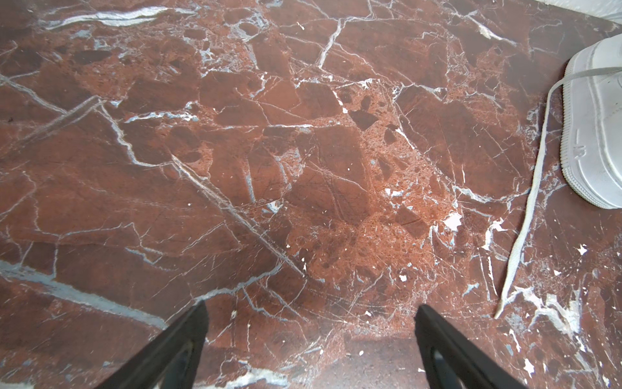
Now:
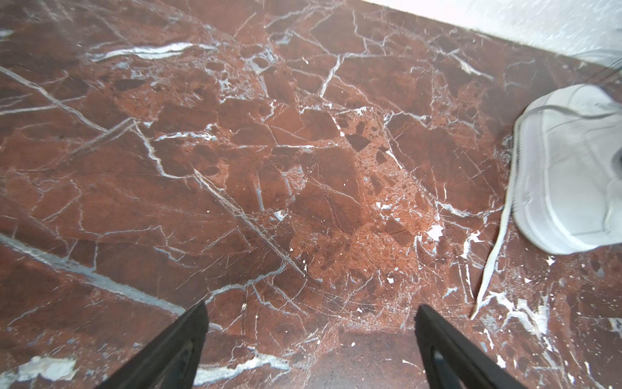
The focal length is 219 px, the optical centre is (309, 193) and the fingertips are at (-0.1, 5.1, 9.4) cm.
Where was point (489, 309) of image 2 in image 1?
[515, 307]
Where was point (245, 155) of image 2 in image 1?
[232, 137]
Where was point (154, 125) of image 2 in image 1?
[123, 104]
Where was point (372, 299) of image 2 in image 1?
[382, 300]
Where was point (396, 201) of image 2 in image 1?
[407, 187]
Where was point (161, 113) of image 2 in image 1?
[131, 90]
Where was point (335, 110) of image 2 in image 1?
[336, 83]
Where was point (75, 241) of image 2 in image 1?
[30, 244]
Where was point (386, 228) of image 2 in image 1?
[397, 218]
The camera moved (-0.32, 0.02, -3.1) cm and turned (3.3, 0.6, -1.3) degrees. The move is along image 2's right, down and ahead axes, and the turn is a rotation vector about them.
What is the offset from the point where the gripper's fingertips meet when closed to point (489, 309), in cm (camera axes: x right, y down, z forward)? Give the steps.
Same point in image 1: (515, 307)
Lens distortion: small
Without the rotation = (515, 307) rotated by (-3.3, -0.6, 1.3) degrees = (515, 327)
Parallax in x = 515 − 489 = 26 px
Pixels from centre = 515 − 309 = 206 px
Depth = (focal length × move right − pixels from centre × move ahead) / parallax = (219 × (-0.32) − 206 × (-3.1)) / 26 = (-70.08 − (-638.6)) / 26 = 568.52 / 26 = 21.9 cm
Right of the camera ≈ 18.0 cm
Down from the camera ≈ 10.9 cm
Offset = (right, down, depth) − fingertips = (18.0, 10.9, 21.9) − (-0.1, 5.1, 9.4) = (18.1, 5.8, 12.5) cm
Between the fingers? no
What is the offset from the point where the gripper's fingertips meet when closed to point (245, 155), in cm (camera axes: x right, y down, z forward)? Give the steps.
Same point in image 1: (232, 137)
Lens distortion: small
Without the rotation = (232, 137) rotated by (-3.3, -0.6, 1.3) degrees = (232, 148)
Parallax in x = 232 − 245 = -13 px
Pixels from centre = 232 − 309 = -77 px
Depth = (focal length × move right − pixels from centre × move ahead) / parallax = (219 × (-0.32) − (-77) × (-3.1)) / (-13) = (-70.08 − 238.7) / (-13) = -308.78 / (-13) = 23.8 cm
Right of the camera ≈ -7.0 cm
Down from the camera ≈ -3.9 cm
Offset = (right, down, depth) − fingertips = (-7.0, -3.9, 23.8) − (-0.1, 5.1, 9.4) = (-6.9, -9.0, 14.4) cm
Between the fingers? no
